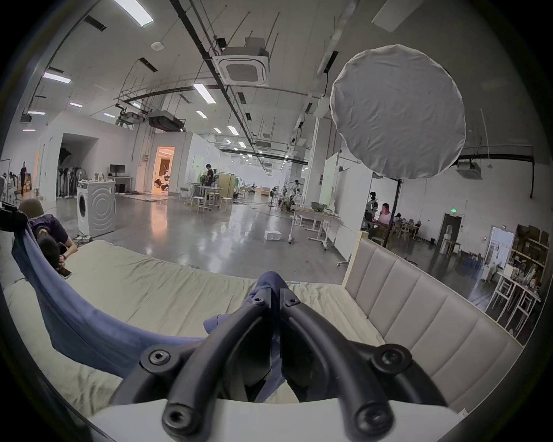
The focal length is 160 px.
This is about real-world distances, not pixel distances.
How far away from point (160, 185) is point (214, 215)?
4.220 meters

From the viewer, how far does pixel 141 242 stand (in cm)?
199.9

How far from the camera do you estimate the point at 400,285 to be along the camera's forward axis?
1.745 ft

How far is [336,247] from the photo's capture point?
3.240m

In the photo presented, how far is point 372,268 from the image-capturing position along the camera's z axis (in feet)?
2.441

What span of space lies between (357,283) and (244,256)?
1807 mm

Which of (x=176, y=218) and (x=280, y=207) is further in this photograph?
(x=280, y=207)

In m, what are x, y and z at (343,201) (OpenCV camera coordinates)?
(1.436, -0.437, 3.319)

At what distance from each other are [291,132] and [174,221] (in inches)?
247.30

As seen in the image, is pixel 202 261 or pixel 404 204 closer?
pixel 202 261

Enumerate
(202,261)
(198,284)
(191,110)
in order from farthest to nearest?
(191,110)
(202,261)
(198,284)

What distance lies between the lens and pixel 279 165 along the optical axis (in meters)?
6.971

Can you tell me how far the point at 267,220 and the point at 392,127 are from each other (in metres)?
4.469

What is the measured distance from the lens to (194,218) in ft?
12.912

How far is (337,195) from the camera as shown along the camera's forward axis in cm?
370.2

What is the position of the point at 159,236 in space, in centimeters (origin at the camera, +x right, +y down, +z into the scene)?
(-204.7, 27.0, 238.3)

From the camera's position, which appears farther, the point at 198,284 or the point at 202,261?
the point at 202,261

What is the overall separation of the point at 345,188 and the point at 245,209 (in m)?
3.894

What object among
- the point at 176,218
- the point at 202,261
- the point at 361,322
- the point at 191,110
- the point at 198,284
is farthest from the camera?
the point at 191,110

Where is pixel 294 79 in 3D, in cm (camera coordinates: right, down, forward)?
(58.8, -468.1, 406.0)

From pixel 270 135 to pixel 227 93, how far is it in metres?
3.389

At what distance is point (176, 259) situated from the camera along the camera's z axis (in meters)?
1.842

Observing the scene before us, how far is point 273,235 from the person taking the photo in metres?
3.289
